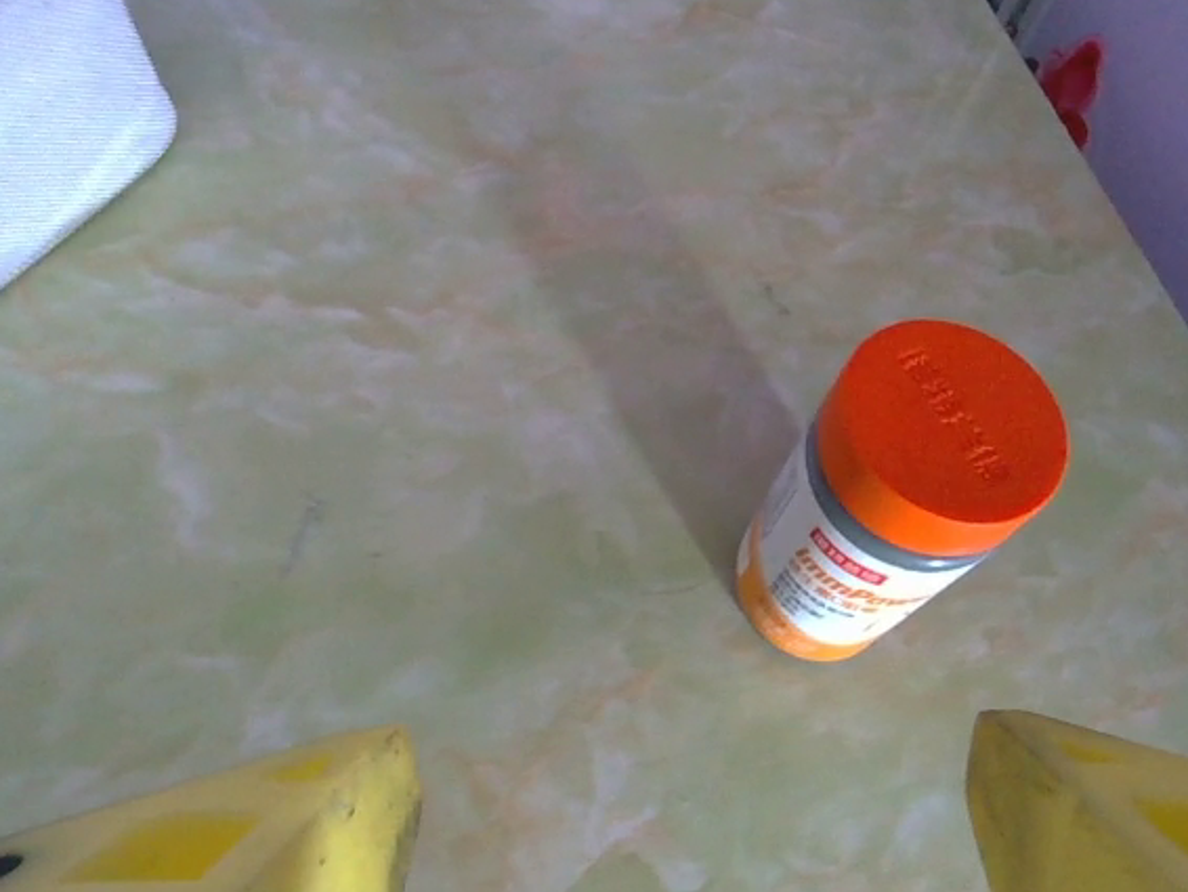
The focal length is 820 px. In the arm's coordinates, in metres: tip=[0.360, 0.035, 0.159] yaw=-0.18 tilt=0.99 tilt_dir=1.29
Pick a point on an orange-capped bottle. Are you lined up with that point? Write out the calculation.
Orange-capped bottle: at (935, 448)
Going straight down, the gripper lands at: (614, 864)
Gap right in the picture: about 0.058 m
Gap up in the picture: about 0.070 m
Picture right, in the arm's axes = (cos(yaw), sin(yaw)) = (cos(-0.18), sin(-0.18)) = (0.984, -0.179)
Picture up, in the arm's axes = (-sin(yaw), cos(yaw)) = (0.179, 0.984)
Move = gap right * picture right + gap up * picture up = 0.058 * (0.984, -0.179) + 0.070 * (0.179, 0.984) = (0.070, 0.058) m
Goal = tip + move = (0.360, 0.035) + (0.070, 0.058) = (0.430, 0.093) m
Distance to move = sqrt(0.070^2 + 0.058^2) = 0.091 m
Lined up (within 0.02 m)? 0.091 >= 0.02, so no
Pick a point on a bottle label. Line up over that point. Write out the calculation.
Bottle label: at (836, 595)
Going straight down, the gripper lands at: (614, 864)
Gap right in the picture: about 0.051 m
Gap up in the picture: about 0.056 m
Picture right, in the arm's axes = (cos(yaw), sin(yaw)) = (cos(-0.18), sin(-0.18)) = (0.984, -0.179)
Picture up, in the arm's axes = (-sin(yaw), cos(yaw)) = (0.179, 0.984)
Move = gap right * picture right + gap up * picture up = 0.051 * (0.984, -0.179) + 0.056 * (0.179, 0.984) = (0.060, 0.046) m
Goal = tip + move = (0.360, 0.035) + (0.060, 0.046) = (0.420, 0.081) m
Distance to move = sqrt(0.060^2 + 0.046^2) = 0.076 m
Lined up already (within 0.02 m)? 0.076 >= 0.02, so no
